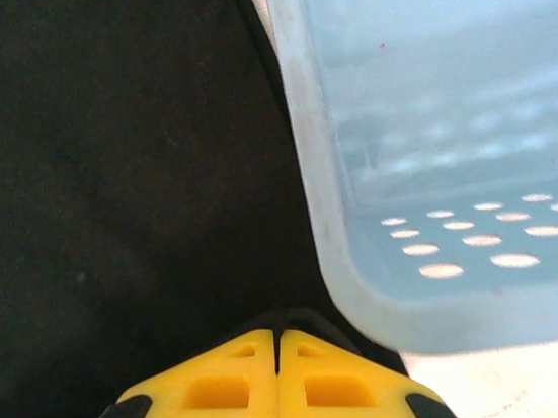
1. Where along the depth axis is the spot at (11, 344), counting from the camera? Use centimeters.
17.0 centimeters.
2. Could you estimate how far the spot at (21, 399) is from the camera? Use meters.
The spot at (21, 399) sits about 0.172 meters away.
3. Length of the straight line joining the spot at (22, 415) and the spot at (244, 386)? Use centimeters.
Looks like 15.8 centimeters.
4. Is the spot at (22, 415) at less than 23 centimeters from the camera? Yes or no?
Yes
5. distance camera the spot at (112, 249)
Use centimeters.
The spot at (112, 249) sits about 16.3 centimeters away.
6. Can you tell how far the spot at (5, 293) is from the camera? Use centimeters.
Maybe 16.8 centimeters.
